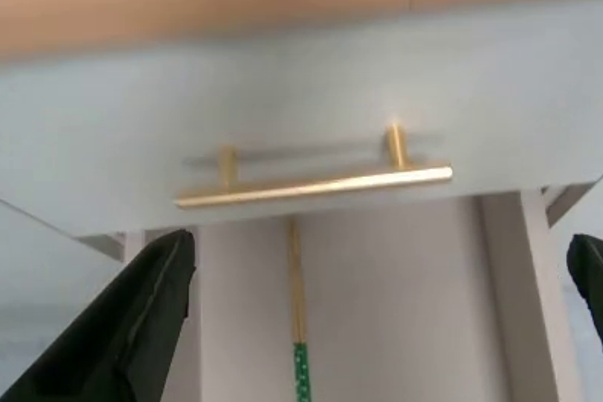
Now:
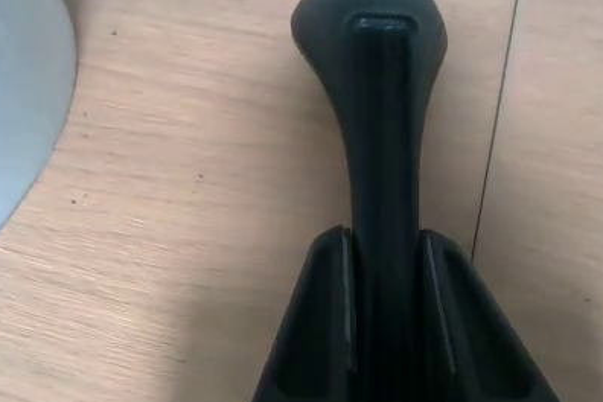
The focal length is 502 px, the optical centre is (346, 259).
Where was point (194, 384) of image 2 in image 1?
out of view
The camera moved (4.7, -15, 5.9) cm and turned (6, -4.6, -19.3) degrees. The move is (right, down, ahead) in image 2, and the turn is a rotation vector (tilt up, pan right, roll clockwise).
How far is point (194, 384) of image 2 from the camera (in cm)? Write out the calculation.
Match in image 1: out of view, so can't triangulate
Depth by eye: about 14.0 cm
